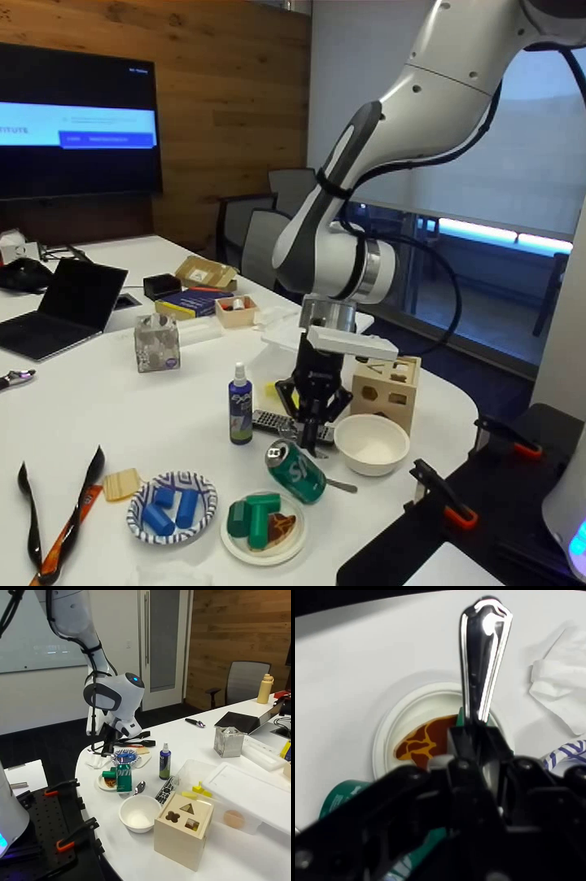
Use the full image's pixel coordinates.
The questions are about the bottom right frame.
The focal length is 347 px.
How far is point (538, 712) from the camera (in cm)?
40.6
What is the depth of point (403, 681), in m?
0.36
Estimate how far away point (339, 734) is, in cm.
34.0
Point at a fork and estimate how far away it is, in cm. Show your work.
Location: (486, 652)
Edges: (464, 709), (491, 596)
Span in pixels = √((491 − 464)² + (709 − 596)²) = 116 px
Real span ≈ 5.3 cm
Distance from the camera = focal length × real span ÷ span in pixels = 347 × 5.3 ÷ 116 = 15.9 cm
